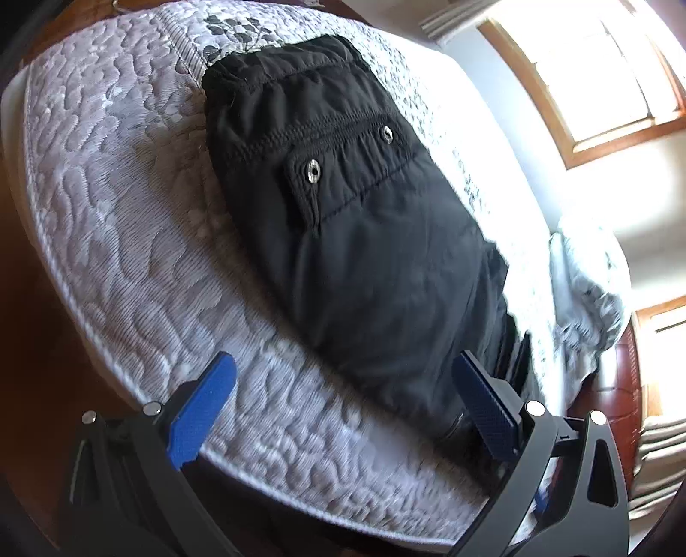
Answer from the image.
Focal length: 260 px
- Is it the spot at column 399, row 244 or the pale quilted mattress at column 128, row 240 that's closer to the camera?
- the pale quilted mattress at column 128, row 240
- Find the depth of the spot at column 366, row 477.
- 18.7 cm
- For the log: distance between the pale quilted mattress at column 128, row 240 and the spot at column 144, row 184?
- 4.1 cm
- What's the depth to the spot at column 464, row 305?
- 25.6 cm
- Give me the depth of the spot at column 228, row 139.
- 12.1 cm
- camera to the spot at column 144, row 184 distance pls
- 12.7 cm
